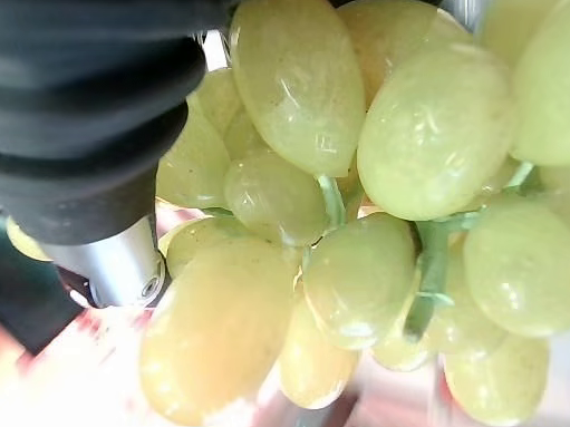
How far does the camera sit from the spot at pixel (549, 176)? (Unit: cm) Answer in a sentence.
Its depth is about 8.0 cm.
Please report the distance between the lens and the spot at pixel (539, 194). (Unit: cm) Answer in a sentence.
It's 8.3 cm away.
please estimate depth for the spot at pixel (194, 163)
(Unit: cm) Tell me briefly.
About 10.0 cm.
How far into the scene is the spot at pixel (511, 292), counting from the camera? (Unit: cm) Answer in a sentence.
It's about 7.9 cm away.
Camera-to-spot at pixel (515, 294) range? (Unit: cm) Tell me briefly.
About 7.9 cm.
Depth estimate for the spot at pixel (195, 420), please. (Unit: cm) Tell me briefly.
Estimated at 7.8 cm.
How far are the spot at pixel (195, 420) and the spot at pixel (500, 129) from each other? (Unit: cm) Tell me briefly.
Best guess: 8.5 cm.
